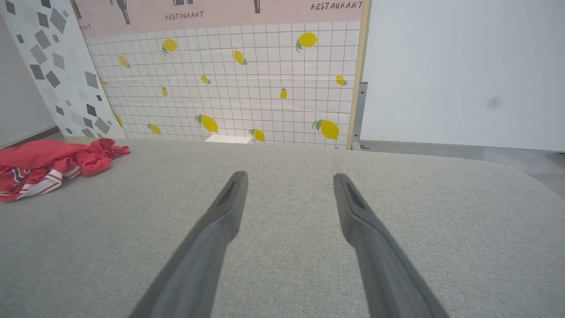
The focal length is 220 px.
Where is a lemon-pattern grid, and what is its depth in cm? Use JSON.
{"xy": [254, 81], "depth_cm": 92.3}
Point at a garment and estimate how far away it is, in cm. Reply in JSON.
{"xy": [44, 161], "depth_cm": 36.9}
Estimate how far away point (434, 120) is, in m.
1.03
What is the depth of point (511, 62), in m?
0.85
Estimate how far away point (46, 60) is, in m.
1.08
